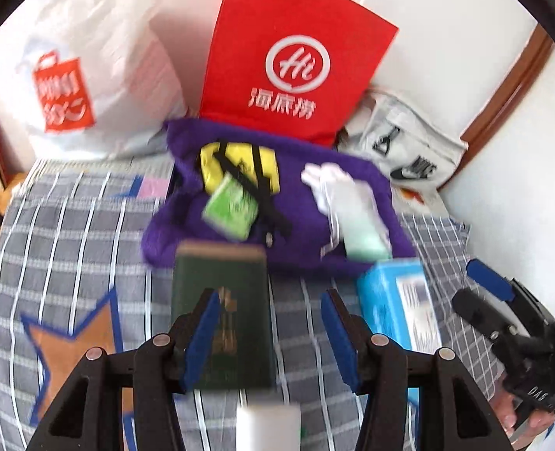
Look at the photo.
The depth of the point at <387, 235> is 322 millimeters.
Subtracting the depth of the point at <364, 186> from that of the point at <428, 256> gives 51 millimeters.
In this photo, of the point at <134, 294> and the point at <337, 182>, the one closer to the camera is the point at <134, 294>.
Seen from the camera, the point at <370, 49> lies at a depth of 240 millimeters.
By my estimate, the point at <222, 122> is 321 millimeters from the camera.
